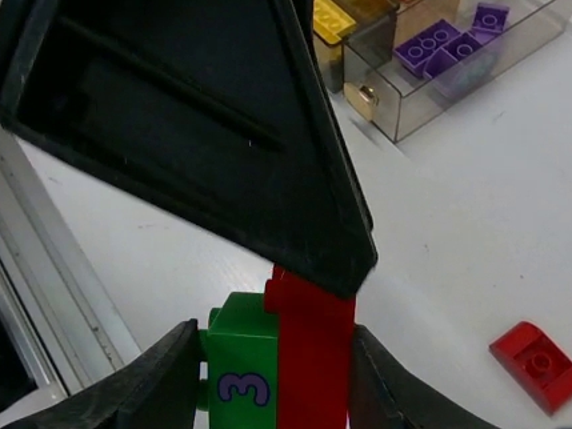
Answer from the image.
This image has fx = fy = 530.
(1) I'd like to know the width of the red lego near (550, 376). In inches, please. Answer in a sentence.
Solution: Edge to edge, the red lego near (550, 376) spans 1.5 inches.
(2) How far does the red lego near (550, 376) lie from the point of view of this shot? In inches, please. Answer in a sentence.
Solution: The red lego near (550, 376) lies at roughly 14.4 inches from the camera.
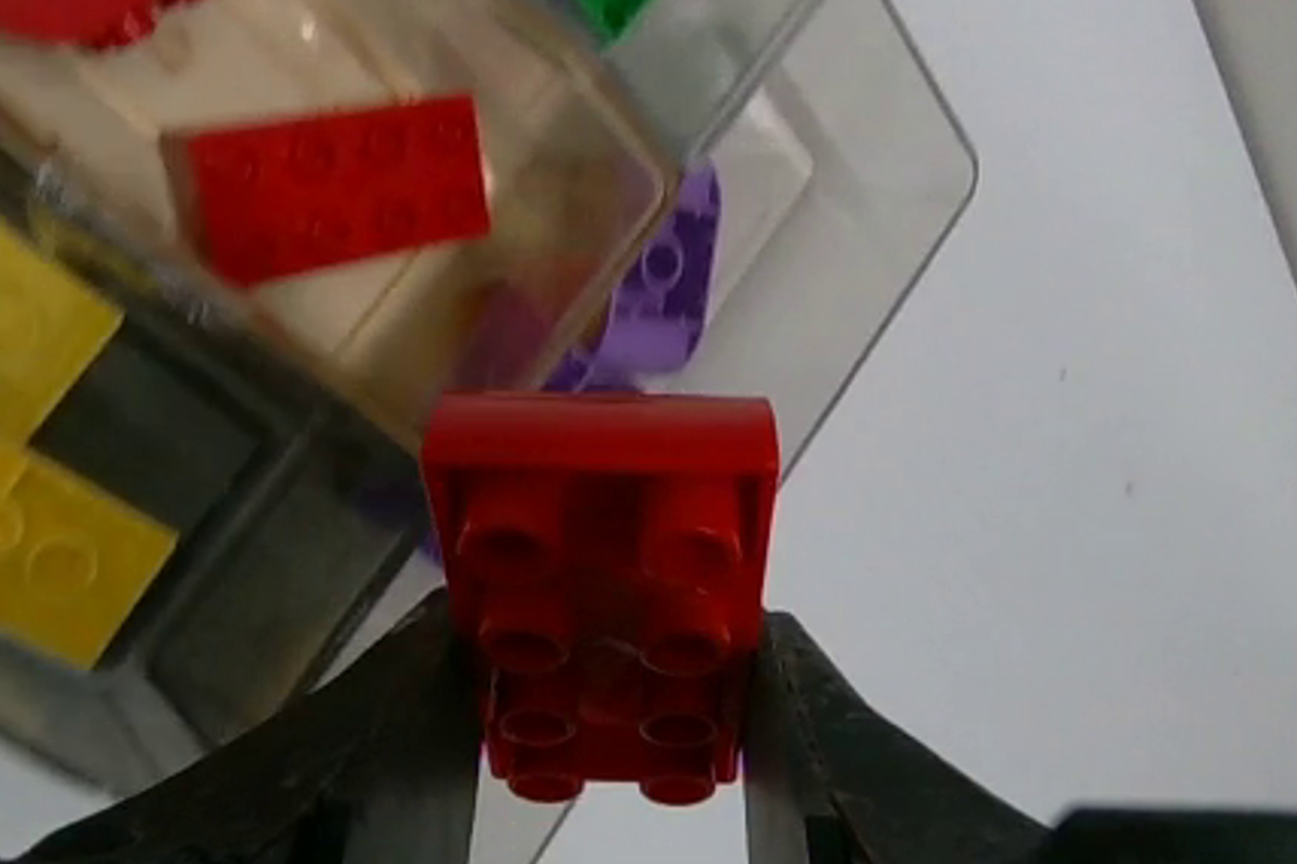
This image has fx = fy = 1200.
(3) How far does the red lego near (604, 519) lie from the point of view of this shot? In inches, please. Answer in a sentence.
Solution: The red lego near (604, 519) lies at roughly 4.5 inches from the camera.
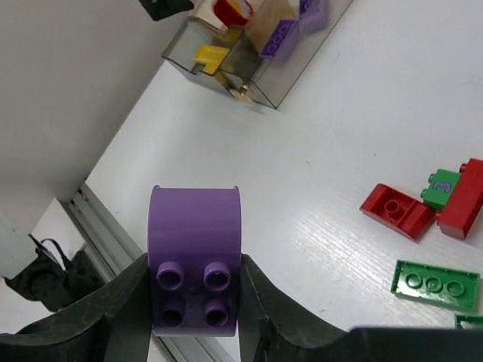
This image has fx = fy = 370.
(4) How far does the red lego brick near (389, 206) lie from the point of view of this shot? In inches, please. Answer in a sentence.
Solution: The red lego brick near (389, 206) lies at roughly 13.9 inches from the camera.
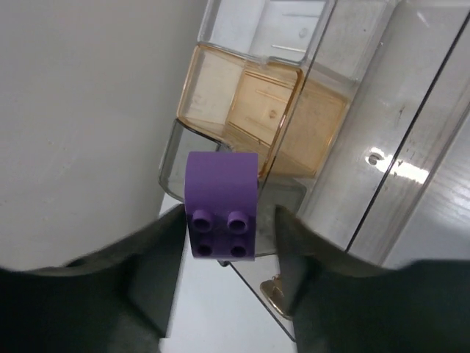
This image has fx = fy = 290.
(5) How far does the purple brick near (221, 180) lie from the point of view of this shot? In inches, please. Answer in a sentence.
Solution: The purple brick near (221, 180) lies at roughly 5.0 inches from the camera.
